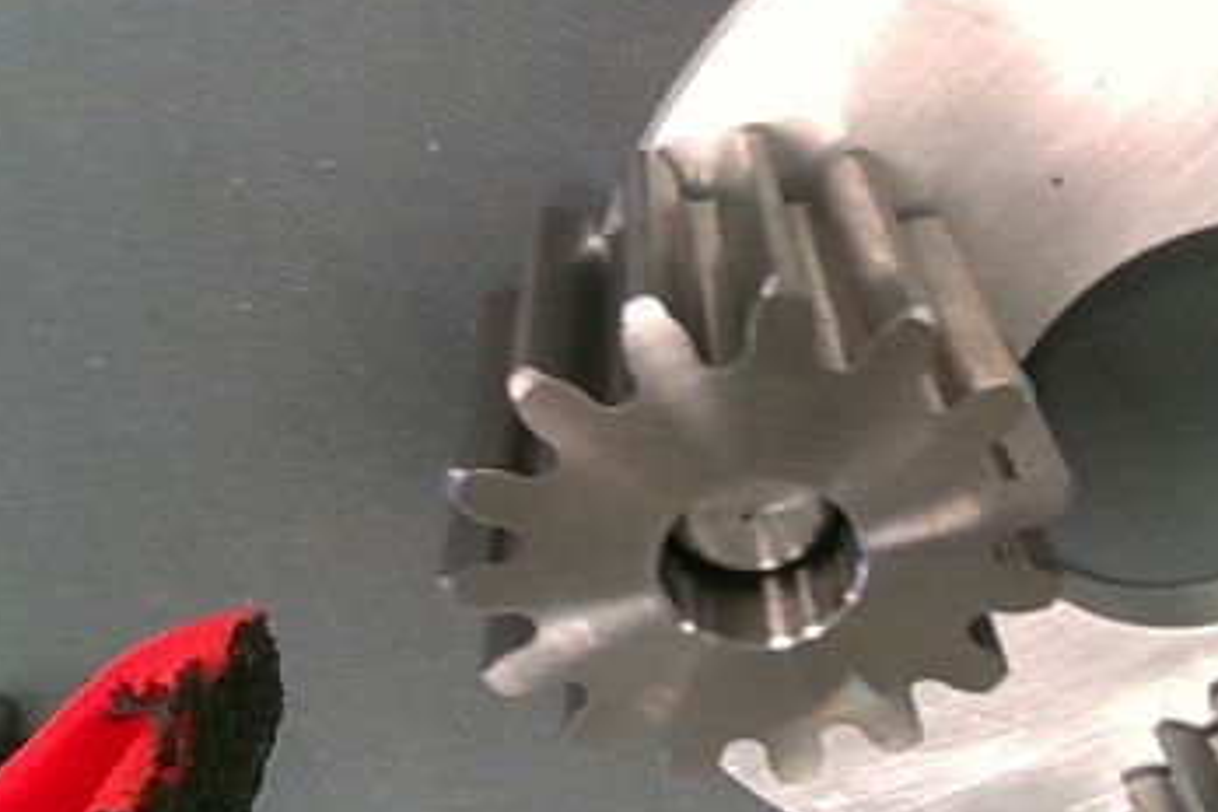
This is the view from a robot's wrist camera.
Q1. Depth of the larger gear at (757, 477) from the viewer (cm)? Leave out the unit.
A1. 10.3

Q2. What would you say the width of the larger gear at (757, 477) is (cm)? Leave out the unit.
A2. 4.6

